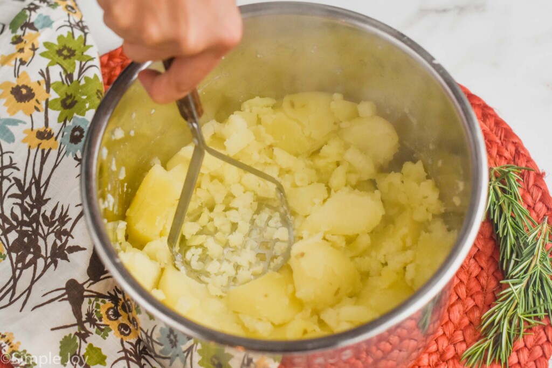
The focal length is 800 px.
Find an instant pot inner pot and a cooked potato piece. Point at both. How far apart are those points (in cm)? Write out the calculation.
Instant pot inner pot: at (293, 72), depth ~ 50.1 cm
Cooked potato piece: at (153, 207), depth ~ 46.6 cm
Offset across the image ~ 11.7 cm
Depth offset = 50.1 - 46.6 = 3.5 cm
Distance = sqrt(offset across the image**2 + depth offset**2) = sqrt(11.7**2 + 3.5**2) = 12.2 cm
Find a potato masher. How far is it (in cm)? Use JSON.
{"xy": [257, 225], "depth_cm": 49.7}
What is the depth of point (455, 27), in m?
0.604
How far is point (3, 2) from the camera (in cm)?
55.8
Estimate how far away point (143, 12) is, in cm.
33.1
